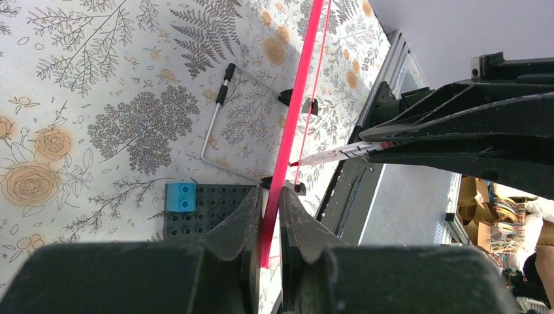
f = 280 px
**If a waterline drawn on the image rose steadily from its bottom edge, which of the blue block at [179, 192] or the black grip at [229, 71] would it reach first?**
The blue block

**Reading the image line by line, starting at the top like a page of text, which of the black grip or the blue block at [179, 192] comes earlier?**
The black grip

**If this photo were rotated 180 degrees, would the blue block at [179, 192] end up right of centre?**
Yes

